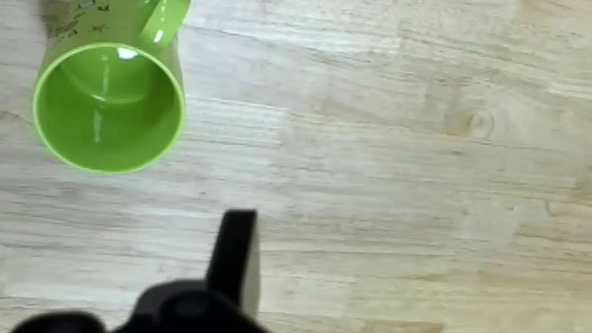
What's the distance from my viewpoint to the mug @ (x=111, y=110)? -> Maybe 0.494 m.
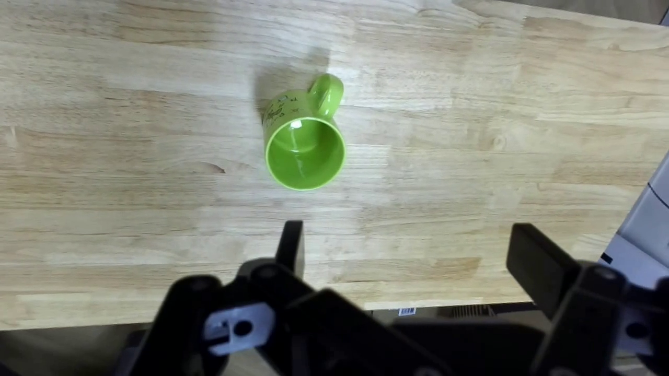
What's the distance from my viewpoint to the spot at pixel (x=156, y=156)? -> Maybe 0.469 m.
